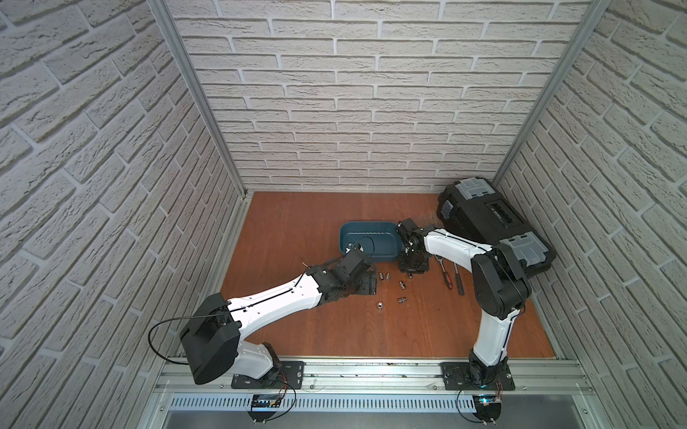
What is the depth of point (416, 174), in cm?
120.0
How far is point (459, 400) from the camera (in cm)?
72.1
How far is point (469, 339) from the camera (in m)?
0.825
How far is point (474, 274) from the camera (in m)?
0.536
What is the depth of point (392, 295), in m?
0.923
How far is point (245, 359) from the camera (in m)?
0.536
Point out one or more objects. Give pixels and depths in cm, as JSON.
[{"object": "black grey toolbox", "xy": [471, 209], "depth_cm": 94.8}, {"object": "aluminium front rail frame", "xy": [432, 397], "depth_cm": 72.4}, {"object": "teal plastic storage box", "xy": [384, 239], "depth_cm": 107.8}]
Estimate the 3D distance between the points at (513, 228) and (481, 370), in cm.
48.0
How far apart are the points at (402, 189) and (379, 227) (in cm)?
28.7
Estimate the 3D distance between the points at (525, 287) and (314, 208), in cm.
85.1
